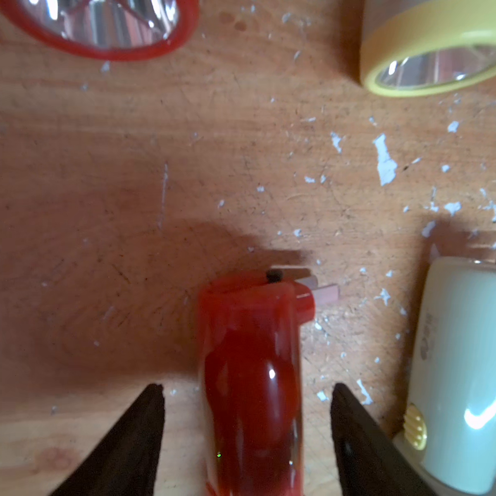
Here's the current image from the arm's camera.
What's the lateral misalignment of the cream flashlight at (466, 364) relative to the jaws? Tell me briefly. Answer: 9.1 centimeters to the right, more or less.
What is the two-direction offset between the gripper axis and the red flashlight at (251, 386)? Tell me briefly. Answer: 0.2 centimeters to the right and 1.7 centimeters up should do it.
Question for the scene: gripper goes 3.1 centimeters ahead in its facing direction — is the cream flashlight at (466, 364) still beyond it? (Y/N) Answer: N.
